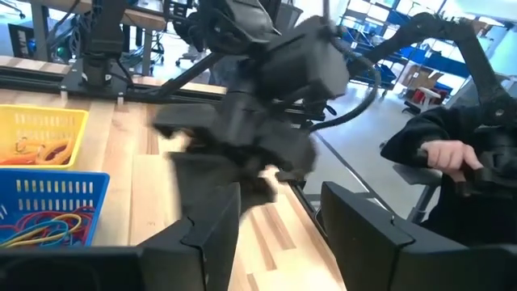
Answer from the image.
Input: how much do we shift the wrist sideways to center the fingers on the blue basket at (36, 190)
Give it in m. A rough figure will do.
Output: left by 0.27
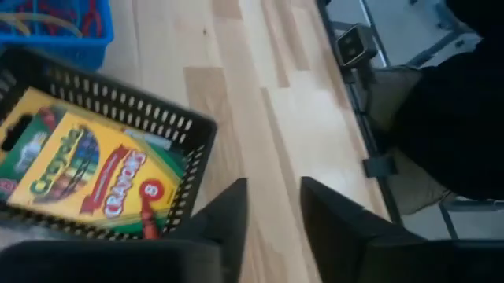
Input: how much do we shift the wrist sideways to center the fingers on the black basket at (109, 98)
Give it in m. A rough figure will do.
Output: left by 0.13
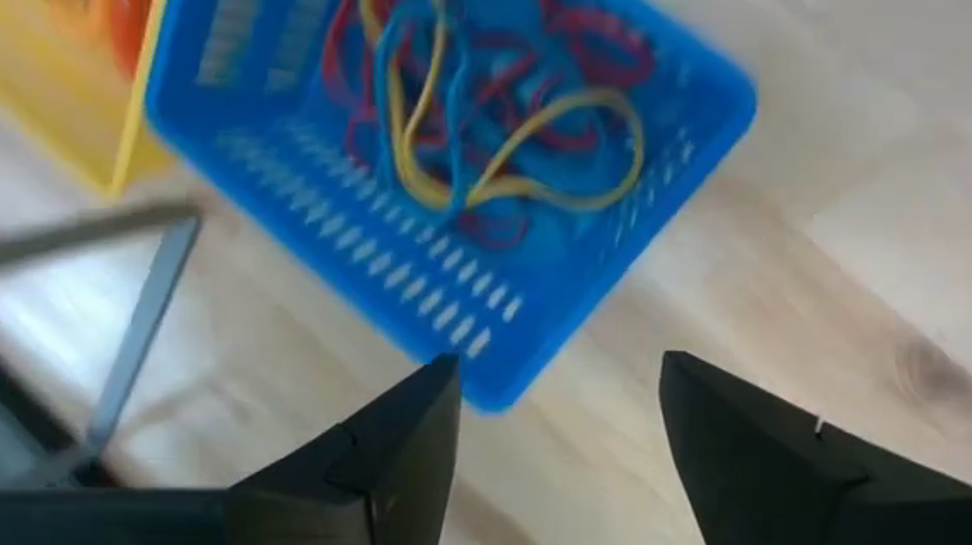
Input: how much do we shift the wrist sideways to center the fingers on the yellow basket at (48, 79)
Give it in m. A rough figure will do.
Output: left by 0.19
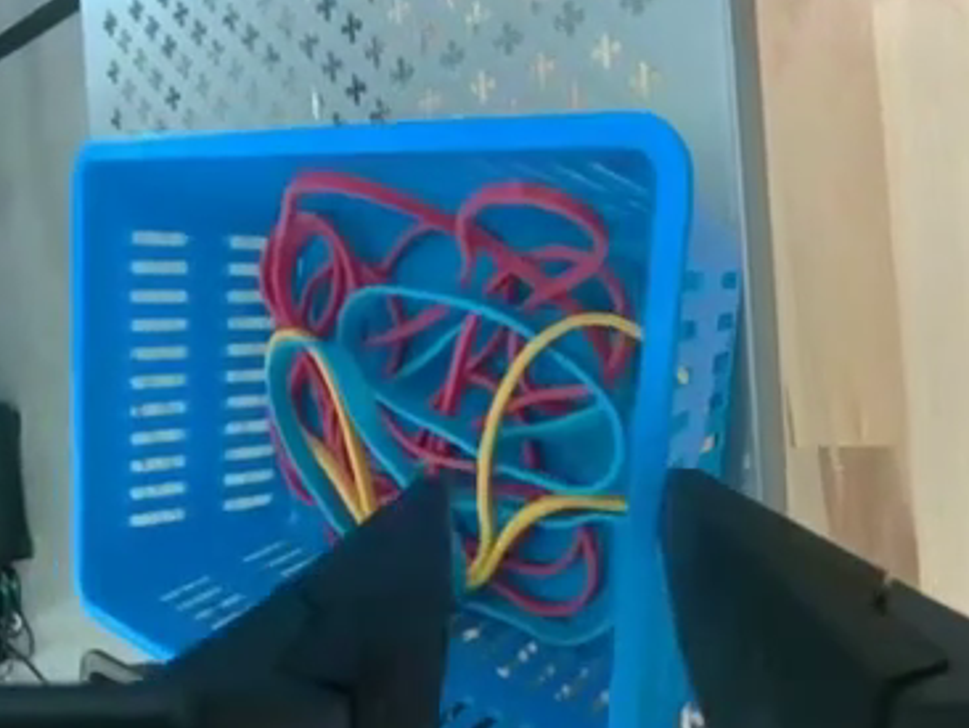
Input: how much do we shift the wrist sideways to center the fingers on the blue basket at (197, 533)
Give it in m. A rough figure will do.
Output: left by 0.08
